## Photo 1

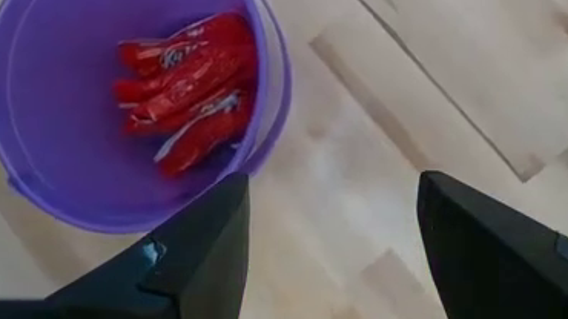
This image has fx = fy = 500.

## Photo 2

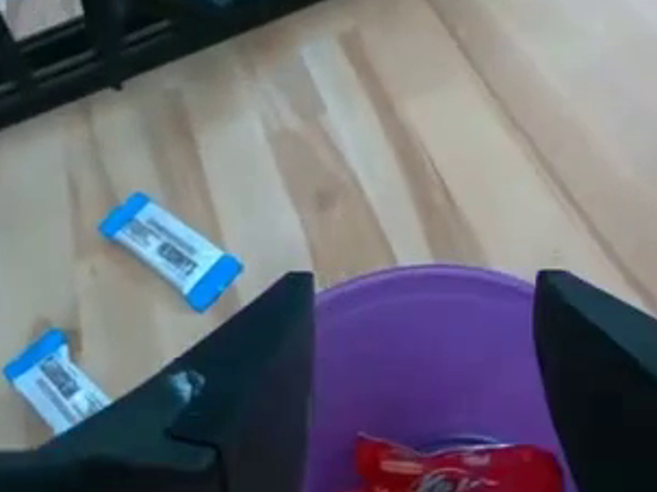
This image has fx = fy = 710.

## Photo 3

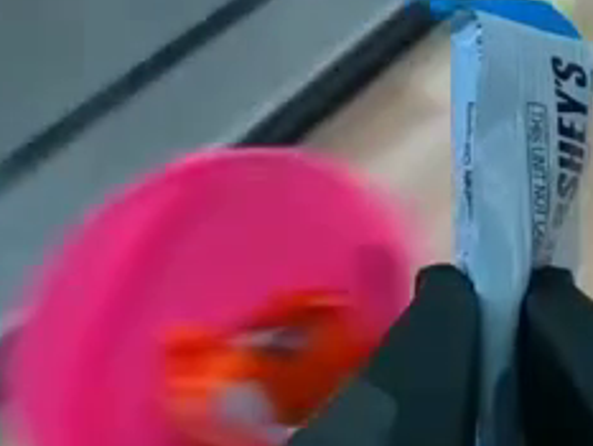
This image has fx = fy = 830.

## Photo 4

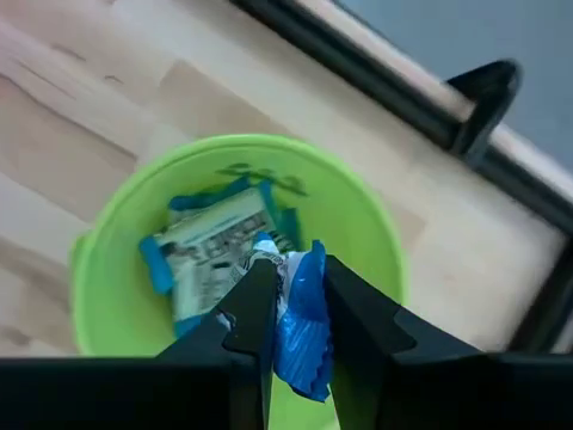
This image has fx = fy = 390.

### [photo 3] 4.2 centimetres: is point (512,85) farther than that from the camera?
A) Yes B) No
A)

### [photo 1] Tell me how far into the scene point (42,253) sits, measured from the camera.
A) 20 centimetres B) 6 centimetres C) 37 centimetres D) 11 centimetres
C)

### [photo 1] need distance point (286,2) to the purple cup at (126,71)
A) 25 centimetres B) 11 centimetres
B)

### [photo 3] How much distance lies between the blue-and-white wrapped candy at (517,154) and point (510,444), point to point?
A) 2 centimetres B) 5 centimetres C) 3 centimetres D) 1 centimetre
C)

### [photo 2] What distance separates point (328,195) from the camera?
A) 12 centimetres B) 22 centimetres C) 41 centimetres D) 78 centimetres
C)

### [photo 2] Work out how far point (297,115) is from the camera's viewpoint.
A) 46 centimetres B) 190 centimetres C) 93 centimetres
A)

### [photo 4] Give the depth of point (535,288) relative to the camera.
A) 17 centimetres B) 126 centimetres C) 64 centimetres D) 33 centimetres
D)

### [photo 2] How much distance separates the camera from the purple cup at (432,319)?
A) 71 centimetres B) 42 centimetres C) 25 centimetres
C)

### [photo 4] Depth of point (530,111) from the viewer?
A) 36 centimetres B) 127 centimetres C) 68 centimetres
B)

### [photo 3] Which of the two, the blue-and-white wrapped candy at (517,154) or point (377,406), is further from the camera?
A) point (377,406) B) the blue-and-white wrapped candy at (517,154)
B)

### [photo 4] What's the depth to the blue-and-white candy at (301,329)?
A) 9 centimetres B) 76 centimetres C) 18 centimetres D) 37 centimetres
A)

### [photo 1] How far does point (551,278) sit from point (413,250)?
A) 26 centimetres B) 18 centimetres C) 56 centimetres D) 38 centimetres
A)

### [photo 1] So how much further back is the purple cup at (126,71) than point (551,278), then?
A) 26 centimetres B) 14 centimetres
A)

